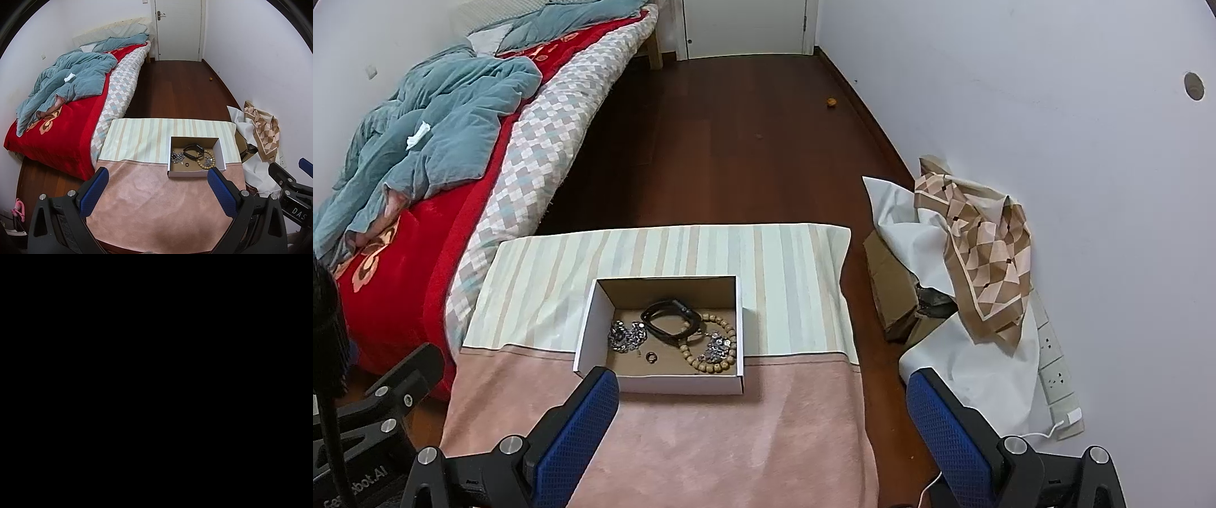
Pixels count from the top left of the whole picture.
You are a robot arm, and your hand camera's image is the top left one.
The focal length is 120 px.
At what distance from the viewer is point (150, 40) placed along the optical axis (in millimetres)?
1576

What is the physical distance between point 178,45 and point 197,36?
1.418 feet

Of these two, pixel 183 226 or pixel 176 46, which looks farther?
pixel 176 46

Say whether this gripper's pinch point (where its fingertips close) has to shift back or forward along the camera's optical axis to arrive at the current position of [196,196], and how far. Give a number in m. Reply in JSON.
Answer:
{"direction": "forward", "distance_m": 0.205}

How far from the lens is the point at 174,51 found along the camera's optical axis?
6.174 ft

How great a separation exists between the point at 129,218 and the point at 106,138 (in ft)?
1.099

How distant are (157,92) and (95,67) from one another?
84.9cm

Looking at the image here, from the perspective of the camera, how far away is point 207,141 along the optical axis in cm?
39.9

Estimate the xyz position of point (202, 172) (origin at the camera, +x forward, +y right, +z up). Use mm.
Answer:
(323, 134, -117)

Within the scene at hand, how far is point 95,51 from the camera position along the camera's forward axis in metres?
1.429

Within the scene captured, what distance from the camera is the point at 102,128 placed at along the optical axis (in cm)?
48.5

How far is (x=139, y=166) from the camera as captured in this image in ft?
1.341

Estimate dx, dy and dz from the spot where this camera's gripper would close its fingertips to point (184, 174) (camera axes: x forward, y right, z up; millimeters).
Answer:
(211, 83, -91)

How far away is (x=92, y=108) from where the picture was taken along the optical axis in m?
0.530

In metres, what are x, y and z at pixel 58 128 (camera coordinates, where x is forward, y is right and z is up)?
(0.463, -0.508, 0.023)

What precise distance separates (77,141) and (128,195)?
0.975 ft

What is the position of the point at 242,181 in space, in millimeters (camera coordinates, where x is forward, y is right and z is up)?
(339, 319, -185)

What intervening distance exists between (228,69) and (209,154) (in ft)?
4.516

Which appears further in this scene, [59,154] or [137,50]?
[137,50]

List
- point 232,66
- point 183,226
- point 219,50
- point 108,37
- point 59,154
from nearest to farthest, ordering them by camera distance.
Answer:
point 183,226, point 59,154, point 232,66, point 219,50, point 108,37

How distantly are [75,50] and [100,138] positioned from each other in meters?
1.818

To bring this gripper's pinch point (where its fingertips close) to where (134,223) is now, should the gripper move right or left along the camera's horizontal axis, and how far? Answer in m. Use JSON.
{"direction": "left", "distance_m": 0.072}

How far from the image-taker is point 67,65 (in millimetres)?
709

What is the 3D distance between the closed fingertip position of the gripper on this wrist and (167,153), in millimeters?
309

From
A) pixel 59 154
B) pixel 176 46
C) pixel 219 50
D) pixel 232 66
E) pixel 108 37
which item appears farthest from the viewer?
pixel 176 46

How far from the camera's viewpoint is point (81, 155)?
1.376 feet

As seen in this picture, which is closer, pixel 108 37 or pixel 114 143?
pixel 114 143
